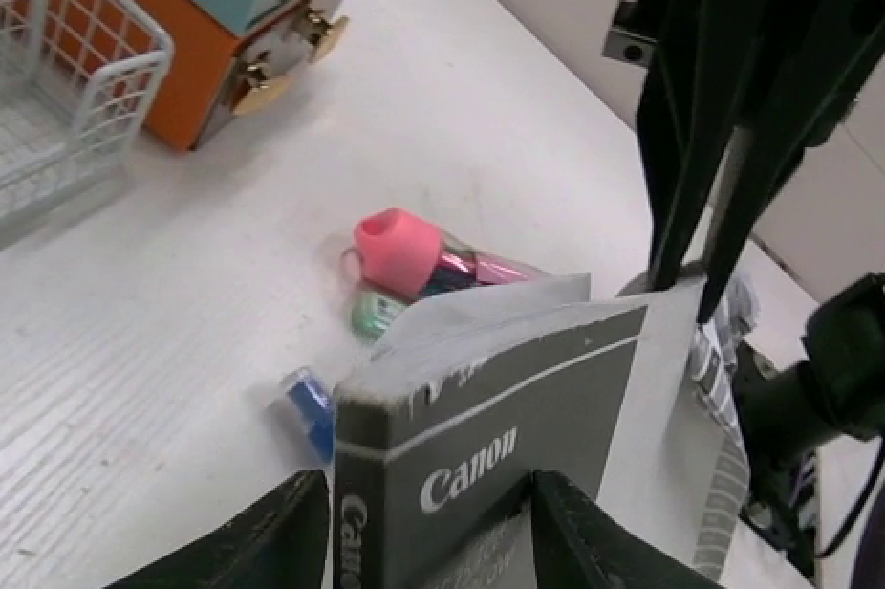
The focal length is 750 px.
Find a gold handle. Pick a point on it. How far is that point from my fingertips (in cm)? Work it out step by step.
Where the fingertips would meet: pixel (423, 484), depth ≈ 14.9 cm
Gold handle: pixel (262, 87), depth ≈ 38.2 cm
Ahead = object depth - fingertip depth = 38.2 - 14.9 = 23.3 cm
Right of the fingertips ≈ -9.2 cm
Down from the fingertips ≈ -17.8 cm
Straight-line distance = √(ahead² + right² + down²) = √(23.3² + (-9.2)² + (-17.8)²) = 30.7 cm
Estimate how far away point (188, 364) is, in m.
0.327
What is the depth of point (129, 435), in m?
0.296
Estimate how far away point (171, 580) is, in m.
0.089
